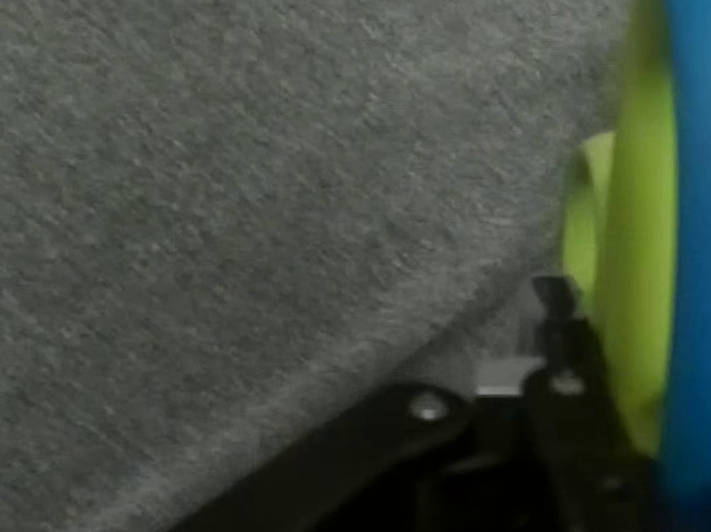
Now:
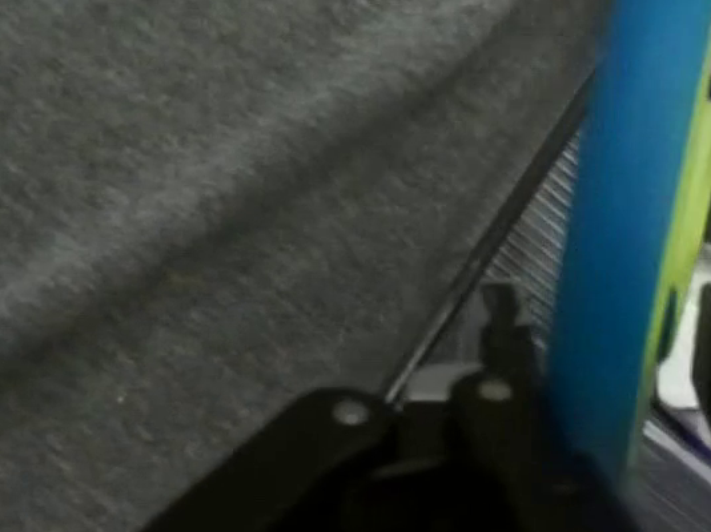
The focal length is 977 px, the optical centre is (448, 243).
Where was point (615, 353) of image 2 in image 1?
moved
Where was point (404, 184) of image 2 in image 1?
hidden
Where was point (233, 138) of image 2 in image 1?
[288, 381]
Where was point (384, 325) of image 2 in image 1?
out of view
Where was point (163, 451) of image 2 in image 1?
out of view
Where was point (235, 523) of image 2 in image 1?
on the gripper
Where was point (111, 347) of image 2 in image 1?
out of view
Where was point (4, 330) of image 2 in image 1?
out of view
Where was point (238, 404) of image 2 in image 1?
out of view
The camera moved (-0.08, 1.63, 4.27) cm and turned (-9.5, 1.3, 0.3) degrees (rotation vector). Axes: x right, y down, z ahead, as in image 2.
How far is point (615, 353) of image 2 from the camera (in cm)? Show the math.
Match in image 1: it moved, so can't triangulate
Estimated depth ≈ 13.2 cm
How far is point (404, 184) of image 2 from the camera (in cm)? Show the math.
Match in image 1: hidden, so can't triangulate
Estimated depth ≈ 21.9 cm
